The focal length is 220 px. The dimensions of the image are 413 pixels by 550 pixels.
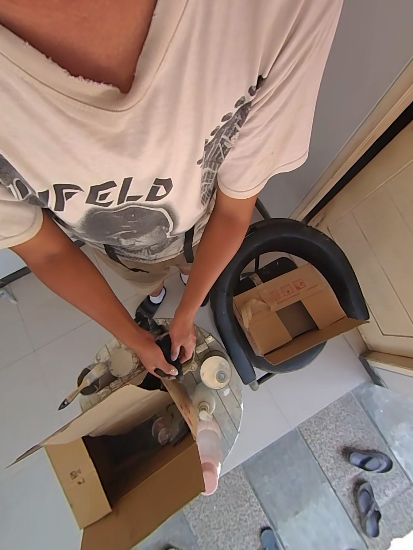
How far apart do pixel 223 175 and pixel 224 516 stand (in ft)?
6.00

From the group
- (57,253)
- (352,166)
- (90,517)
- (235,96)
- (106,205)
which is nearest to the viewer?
(235,96)

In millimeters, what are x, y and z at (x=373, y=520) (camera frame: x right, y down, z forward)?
(939, 1385, 1226)

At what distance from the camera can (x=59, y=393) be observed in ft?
4.91

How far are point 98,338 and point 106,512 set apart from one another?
1.40 m

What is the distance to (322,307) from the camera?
2.758 feet

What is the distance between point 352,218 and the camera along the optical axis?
1172mm

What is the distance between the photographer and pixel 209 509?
1.27 metres

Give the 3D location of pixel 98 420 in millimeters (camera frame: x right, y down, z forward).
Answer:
(-270, 363, 543)

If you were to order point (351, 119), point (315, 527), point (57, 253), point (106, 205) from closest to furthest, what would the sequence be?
point (106, 205) < point (57, 253) < point (351, 119) < point (315, 527)

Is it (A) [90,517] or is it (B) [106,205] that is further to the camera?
(A) [90,517]

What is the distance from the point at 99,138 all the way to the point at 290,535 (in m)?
2.04

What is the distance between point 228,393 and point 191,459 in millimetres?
271

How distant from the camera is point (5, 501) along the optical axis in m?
1.36

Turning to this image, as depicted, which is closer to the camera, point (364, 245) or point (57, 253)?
point (57, 253)

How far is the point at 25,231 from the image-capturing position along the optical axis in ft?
1.00

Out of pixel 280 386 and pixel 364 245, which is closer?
pixel 364 245

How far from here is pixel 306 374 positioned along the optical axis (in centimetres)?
144.5

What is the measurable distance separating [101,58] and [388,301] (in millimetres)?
1463

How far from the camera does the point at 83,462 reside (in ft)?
1.90

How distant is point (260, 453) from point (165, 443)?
1.01 meters

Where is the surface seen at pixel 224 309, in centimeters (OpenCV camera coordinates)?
(6.4, 12.5, 79.6)

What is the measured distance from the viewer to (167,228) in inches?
14.91
